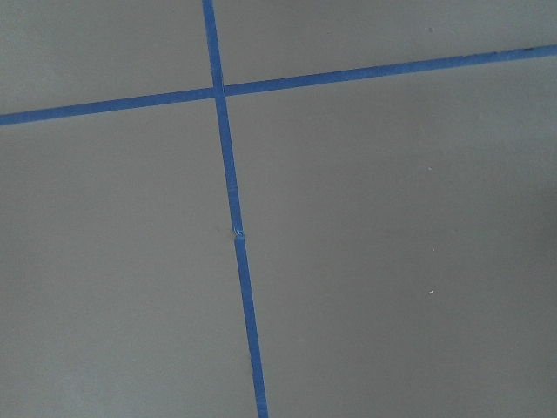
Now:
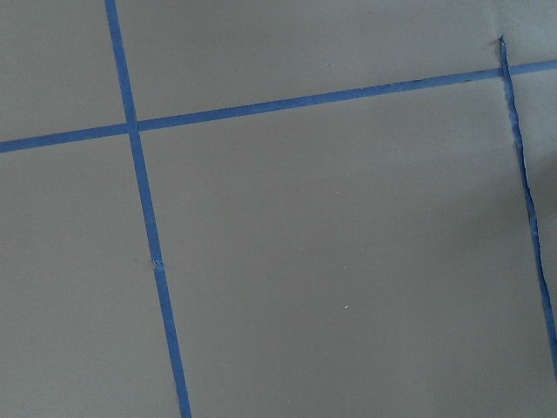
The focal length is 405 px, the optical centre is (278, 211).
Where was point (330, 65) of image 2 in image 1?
[430, 30]
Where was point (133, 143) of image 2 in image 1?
[219, 108]
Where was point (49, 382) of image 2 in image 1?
[129, 342]
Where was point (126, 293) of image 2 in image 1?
[206, 260]
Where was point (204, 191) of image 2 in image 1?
[288, 161]
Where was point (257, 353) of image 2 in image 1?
[333, 332]
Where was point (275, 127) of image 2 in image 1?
[366, 96]
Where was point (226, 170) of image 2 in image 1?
[312, 140]
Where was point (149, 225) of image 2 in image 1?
[231, 193]
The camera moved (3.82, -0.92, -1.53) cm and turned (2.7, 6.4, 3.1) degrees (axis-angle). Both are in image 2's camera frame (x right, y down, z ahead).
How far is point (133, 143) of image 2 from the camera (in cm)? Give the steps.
Same point in image 1: (219, 108)
Lens distortion: small
With the camera's turn undone = (219, 108) rotated by (-2.7, -6.4, -3.1) degrees = (168, 131)
Parallax in x = 168 − 133 = 35 px
Pixels from centre = 168 − 278 = -110 px
Depth = (focal length × move right − pixels from centre × move ahead) ÷ parallax = (405 × 3.82 − (-110) × (-1.53)) ÷ 35 = (1547.1 − 168.3) ÷ 35 = 1378.8 ÷ 35 = 39.4 cm
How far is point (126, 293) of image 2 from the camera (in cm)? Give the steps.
Same point in image 1: (206, 260)
Lens distortion: small
With the camera's turn undone = (206, 260) rotated by (-2.7, -6.4, -3.1) degrees = (161, 286)
Parallax in x = 161 − 126 = 35 px
Pixels from centre = 161 − 278 = -117 px
Depth = (focal length × move right − pixels from centre × move ahead) ÷ parallax = (405 × 3.82 − (-117) × (-1.53)) ÷ 35 = (1547.1 − 179.01) ÷ 35 = 1368.09 ÷ 35 = 39.1 cm
